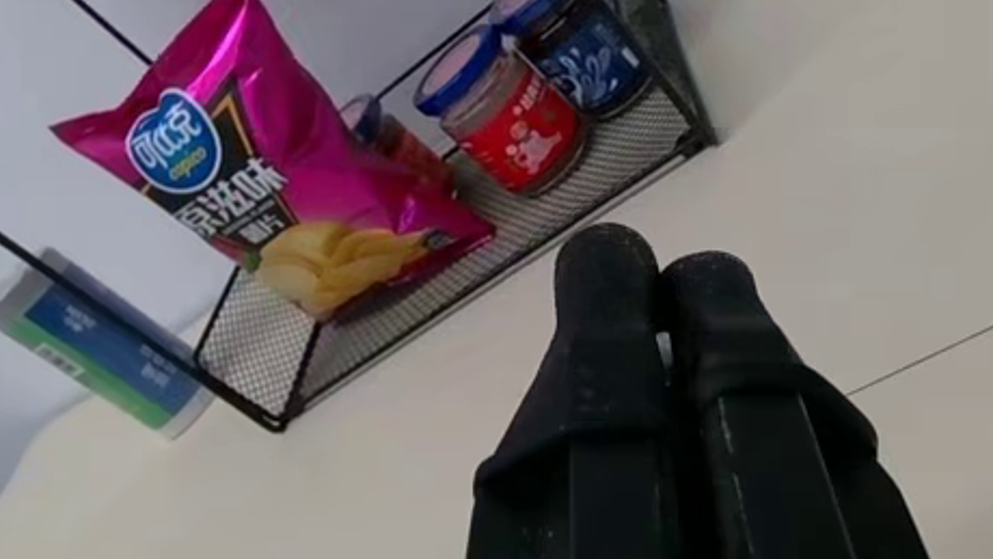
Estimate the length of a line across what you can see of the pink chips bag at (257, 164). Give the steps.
Actual span ≈ 15.8 cm
Edges: (154, 62), (378, 284)
Span in the image = √((378 − 154)² + (284 − 62)²) = 315 px
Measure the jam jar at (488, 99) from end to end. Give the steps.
Actual span ≈ 9.0 cm
Edges: (441, 54), (564, 172)
Span in the image = √((564 − 441)² + (172 − 54)²) = 170 px
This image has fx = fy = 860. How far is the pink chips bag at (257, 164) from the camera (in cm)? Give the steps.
Depth = focal length × actual span ÷ span in the image = 860 × 15.8 ÷ 315 = 43.1 cm
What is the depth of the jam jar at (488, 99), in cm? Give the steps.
Depth = focal length × actual span ÷ span in the image = 860 × 9.0 ÷ 170 = 45.5 cm
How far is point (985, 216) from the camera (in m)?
0.26
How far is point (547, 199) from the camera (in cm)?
45.3
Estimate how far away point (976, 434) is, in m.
0.21
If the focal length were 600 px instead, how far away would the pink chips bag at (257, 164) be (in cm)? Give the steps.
Depth = focal length × actual span ÷ span in the image = 600 × 15.8 ÷ 315 = 30.1 cm
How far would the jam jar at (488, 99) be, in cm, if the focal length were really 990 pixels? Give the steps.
Depth = focal length × actual span ÷ span in the image = 990 × 9.0 ÷ 170 = 52.4 cm
